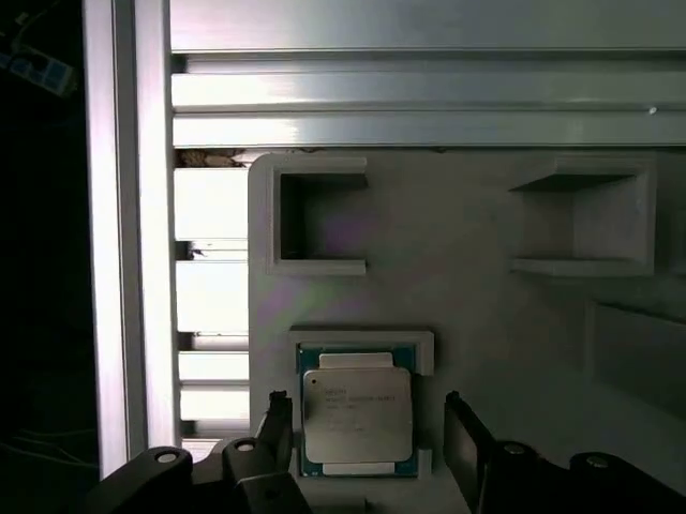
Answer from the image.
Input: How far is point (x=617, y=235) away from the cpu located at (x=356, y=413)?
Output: That's roughly 11.5 cm.
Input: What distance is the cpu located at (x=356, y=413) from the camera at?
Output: I'd say 16.5 cm.
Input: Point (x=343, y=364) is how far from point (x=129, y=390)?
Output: My estimate is 9.9 cm.
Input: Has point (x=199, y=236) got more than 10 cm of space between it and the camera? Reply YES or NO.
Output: YES
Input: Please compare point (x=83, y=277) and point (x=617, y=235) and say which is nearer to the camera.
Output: Point (x=617, y=235), by the look of it.
